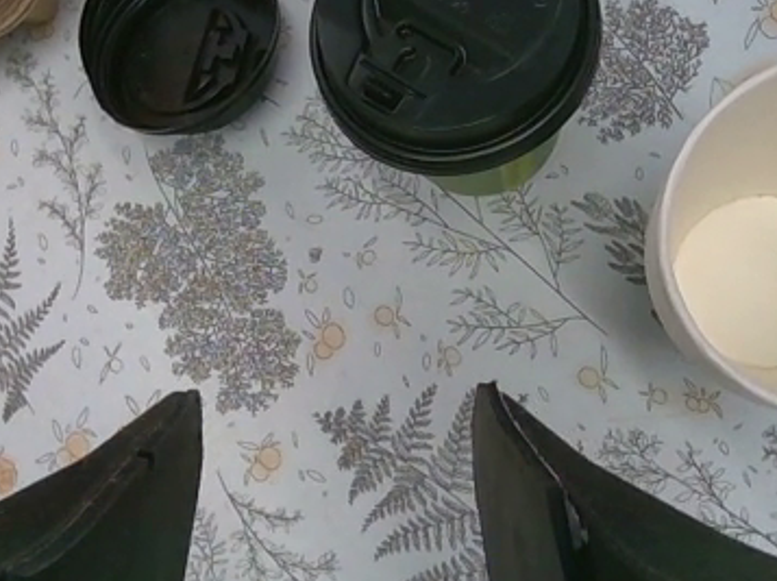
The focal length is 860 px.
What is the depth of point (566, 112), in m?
0.25
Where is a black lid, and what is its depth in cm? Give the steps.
Pixel: (458, 7)
Endpoints: (312, 30), (599, 30)
Size in pixels = 599 - 312 = 287 px
True size ~ 8.5 cm
Depth = focal length * true size / size in pixels = 860 * 8.5 / 287 = 25.5 cm
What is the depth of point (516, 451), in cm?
11.4
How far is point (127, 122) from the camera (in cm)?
36.6
